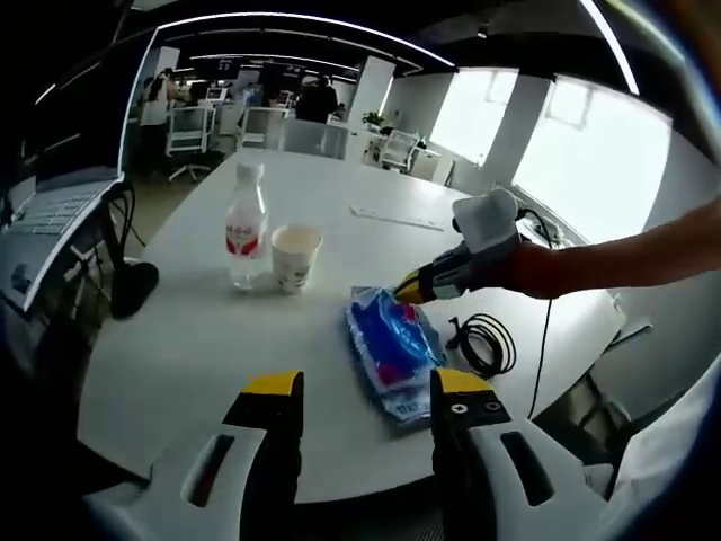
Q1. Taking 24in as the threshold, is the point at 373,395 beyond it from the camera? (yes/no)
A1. no

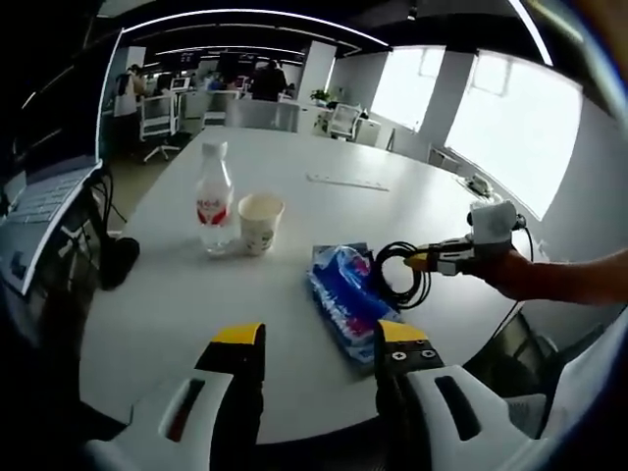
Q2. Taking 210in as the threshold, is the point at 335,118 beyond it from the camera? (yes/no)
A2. no

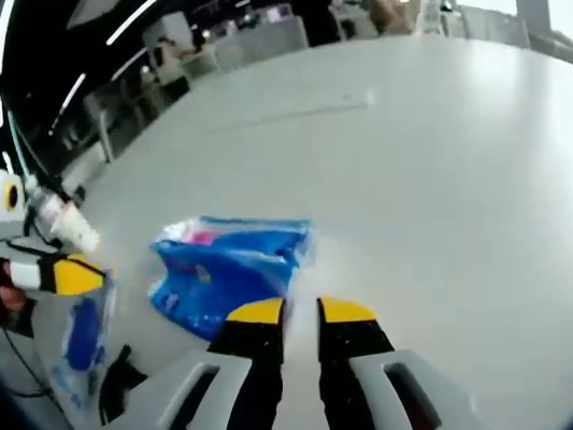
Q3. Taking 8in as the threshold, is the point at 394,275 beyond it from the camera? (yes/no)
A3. no

